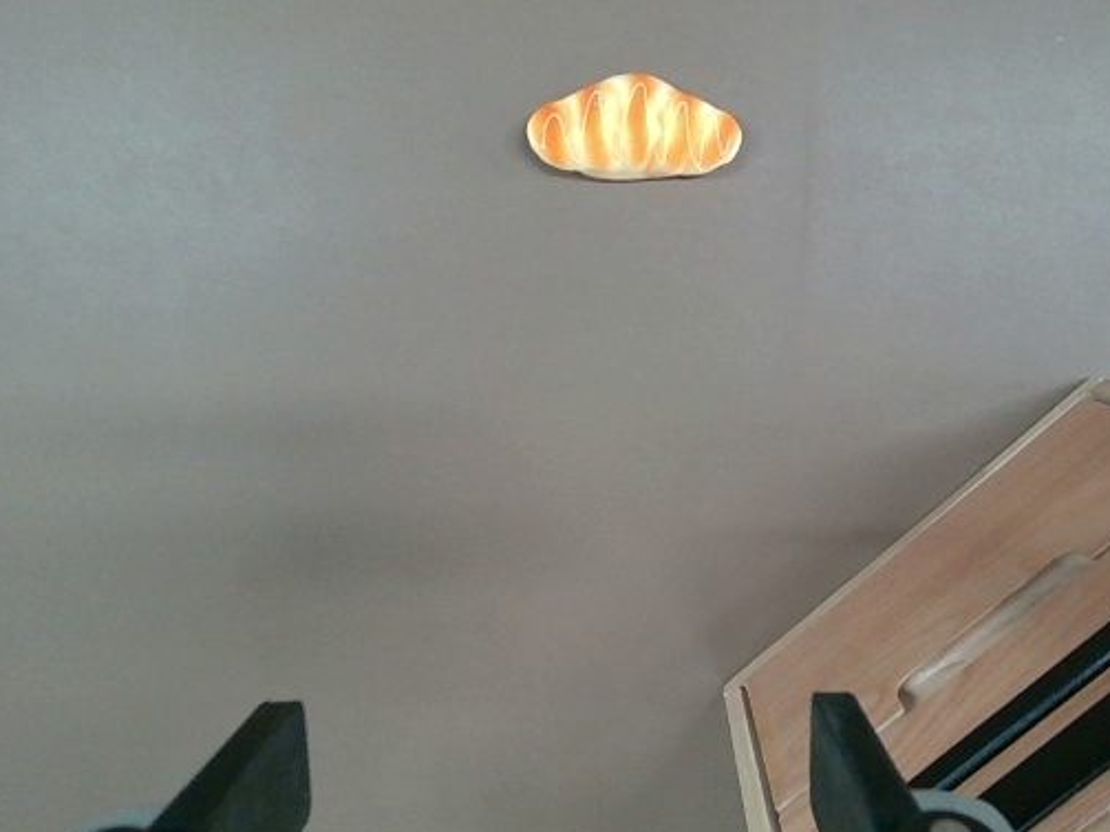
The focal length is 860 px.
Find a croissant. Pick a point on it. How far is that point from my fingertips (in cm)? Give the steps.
Where the fingertips would meet: pixel (553, 670), depth ≈ 16.3 cm
Croissant: pixel (634, 133), depth ≈ 50.5 cm
Forward = object depth − fingertip depth = 50.5 − 16.3 = 34.2 cm
Right of the fingertips ≈ 2.2 cm
Down from the fingertips ≈ -20.8 cm
Straight-line distance = √(forward² + right² + down²) = √(34.2² + 2.2² + (-20.8)²) = 40.1 cm
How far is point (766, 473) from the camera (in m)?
0.57
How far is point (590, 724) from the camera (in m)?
0.60
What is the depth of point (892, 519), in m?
0.57
